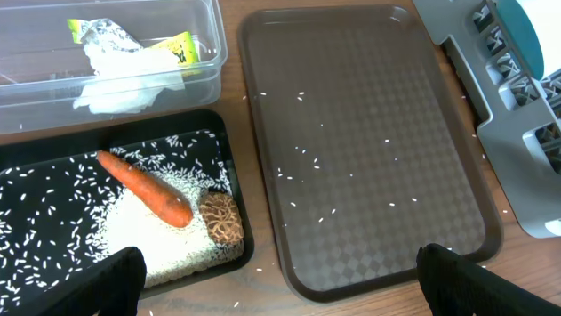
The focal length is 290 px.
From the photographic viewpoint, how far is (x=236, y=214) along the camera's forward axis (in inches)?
12.56

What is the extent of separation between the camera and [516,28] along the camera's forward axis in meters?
0.34

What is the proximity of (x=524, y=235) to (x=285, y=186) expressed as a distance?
0.34m

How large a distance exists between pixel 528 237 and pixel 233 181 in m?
0.41

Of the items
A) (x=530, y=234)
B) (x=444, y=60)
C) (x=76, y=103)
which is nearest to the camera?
(x=76, y=103)

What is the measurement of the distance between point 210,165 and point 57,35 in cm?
25.3

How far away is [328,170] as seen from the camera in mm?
378

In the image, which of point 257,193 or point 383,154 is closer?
point 257,193

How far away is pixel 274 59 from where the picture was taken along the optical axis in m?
0.42

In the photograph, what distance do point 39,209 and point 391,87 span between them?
1.567 ft

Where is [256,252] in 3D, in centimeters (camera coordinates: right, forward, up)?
(-2.8, 33.7, -11.0)

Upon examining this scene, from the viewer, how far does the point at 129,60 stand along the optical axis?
35.5 centimetres

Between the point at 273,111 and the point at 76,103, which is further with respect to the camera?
the point at 273,111

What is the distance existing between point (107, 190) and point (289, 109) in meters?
0.24

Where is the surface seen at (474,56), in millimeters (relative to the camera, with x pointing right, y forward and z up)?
(283, 416, 148)

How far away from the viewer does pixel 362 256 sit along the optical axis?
350 mm

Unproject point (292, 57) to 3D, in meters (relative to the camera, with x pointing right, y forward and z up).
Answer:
(0.018, 0.425, 0.148)

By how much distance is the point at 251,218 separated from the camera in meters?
0.35

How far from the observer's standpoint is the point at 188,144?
0.36 meters

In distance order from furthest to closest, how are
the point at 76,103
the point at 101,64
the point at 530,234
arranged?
the point at 530,234 > the point at 101,64 > the point at 76,103

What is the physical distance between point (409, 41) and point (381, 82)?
0.331 feet

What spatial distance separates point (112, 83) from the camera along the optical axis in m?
0.29

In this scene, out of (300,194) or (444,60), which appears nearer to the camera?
(300,194)
